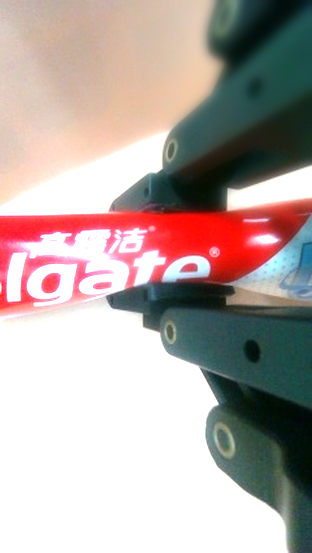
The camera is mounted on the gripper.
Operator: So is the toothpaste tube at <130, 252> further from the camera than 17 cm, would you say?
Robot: No
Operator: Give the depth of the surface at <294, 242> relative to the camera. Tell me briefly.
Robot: 8.4 cm.
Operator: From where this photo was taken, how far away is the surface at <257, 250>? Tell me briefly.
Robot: Looks like 8.4 cm.
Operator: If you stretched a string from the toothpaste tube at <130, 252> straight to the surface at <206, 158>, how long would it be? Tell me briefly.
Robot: Roughly 3.2 cm.
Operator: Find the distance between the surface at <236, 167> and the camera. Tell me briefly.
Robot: Somewhere near 7.8 cm.
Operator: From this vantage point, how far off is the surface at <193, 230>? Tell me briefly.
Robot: Somewhere near 8.3 cm.
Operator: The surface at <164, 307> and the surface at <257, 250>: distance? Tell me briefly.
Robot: Around 3.3 cm.
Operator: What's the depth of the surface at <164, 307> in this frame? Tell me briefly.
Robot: Estimated at 8.5 cm.
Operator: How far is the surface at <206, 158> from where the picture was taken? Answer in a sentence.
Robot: I'd say 6.7 cm.
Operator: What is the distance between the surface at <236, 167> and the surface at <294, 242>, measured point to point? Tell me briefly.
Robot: 2.9 cm
